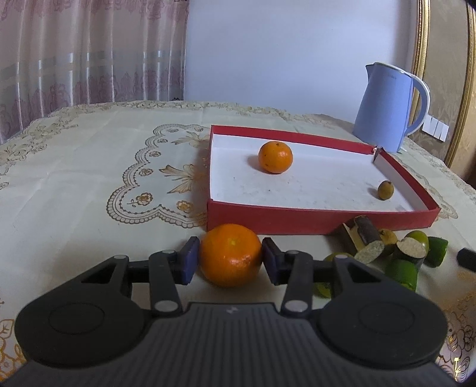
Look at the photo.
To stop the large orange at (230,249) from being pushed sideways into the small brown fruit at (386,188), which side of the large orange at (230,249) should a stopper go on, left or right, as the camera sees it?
right

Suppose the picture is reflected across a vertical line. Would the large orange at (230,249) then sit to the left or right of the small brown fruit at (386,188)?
right

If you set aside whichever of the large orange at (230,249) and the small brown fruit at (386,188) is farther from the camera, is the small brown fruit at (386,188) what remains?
no

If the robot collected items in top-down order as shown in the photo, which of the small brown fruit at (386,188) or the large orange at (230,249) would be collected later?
the large orange

